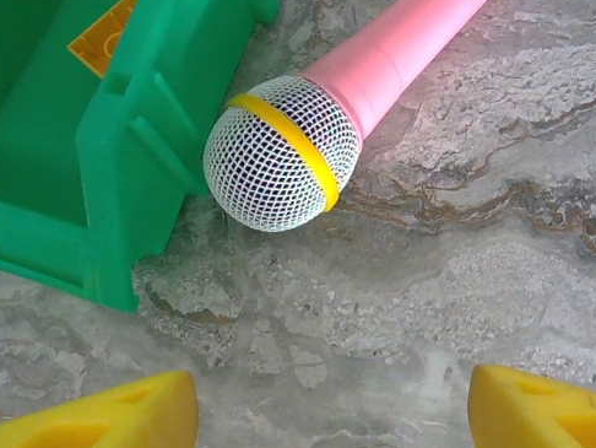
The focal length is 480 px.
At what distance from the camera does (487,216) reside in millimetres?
184

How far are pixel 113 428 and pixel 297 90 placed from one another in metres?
0.117

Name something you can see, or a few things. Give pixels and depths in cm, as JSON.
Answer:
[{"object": "green bin", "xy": [118, 124], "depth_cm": 12.8}, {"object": "pink microphone", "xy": [339, 100], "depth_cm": 16.1}]

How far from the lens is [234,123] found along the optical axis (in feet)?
0.515

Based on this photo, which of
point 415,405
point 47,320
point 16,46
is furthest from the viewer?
point 16,46

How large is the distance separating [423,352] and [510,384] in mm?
96

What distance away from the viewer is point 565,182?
0.183 meters

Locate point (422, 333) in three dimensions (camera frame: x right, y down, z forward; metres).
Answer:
(0.046, 0.040, 0.175)

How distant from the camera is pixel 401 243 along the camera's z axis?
0.609ft

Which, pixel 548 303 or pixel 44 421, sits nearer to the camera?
pixel 44 421

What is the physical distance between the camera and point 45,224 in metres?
0.158

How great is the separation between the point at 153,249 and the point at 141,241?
17 mm

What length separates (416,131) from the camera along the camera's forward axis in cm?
19.9

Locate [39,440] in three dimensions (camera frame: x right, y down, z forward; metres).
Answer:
(-0.037, 0.031, 0.072)

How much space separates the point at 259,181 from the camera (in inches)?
6.01

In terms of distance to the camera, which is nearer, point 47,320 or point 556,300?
point 556,300

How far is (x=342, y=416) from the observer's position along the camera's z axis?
6.71 inches

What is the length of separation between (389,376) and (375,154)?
88mm
